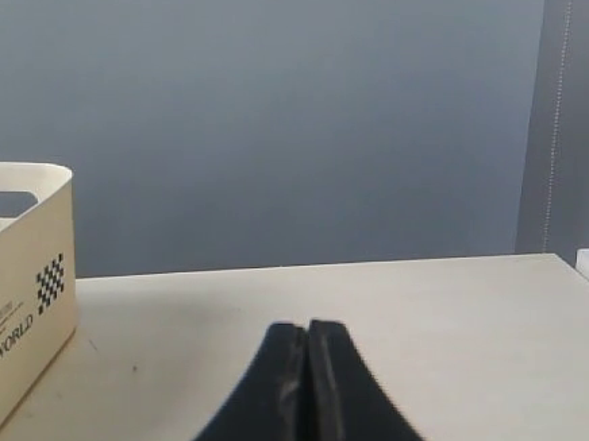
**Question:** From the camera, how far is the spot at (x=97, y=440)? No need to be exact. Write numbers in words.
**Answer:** forty-seven centimetres

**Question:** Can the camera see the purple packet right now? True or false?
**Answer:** false

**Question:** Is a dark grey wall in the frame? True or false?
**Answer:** true

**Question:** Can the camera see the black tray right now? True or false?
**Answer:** false

